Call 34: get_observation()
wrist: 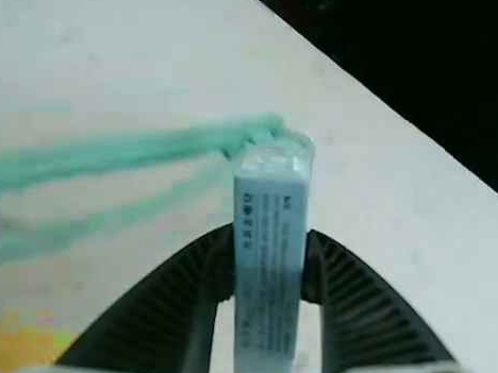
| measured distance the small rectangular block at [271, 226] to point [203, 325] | 3.0cm |
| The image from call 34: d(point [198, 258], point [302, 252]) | 2.6cm |
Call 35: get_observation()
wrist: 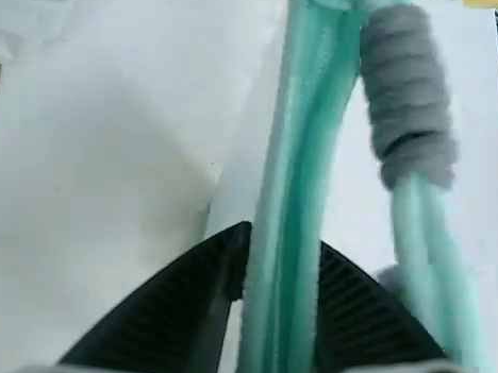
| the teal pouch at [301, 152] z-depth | 12.7cm |
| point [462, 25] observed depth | 53.5cm |
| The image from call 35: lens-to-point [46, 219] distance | 25.4cm |
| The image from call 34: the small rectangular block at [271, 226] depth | 12.1cm |
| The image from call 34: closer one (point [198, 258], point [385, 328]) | Point [385, 328] |
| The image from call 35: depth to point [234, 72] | 33.9cm |
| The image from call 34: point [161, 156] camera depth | 41.6cm |
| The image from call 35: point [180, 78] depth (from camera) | 31.3cm |
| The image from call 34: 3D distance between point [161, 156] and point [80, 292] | 12.8cm |
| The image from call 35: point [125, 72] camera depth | 29.2cm |
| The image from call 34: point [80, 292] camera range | 34.5cm |
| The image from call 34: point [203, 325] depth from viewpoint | 10.2cm |
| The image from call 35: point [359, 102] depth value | 41.0cm |
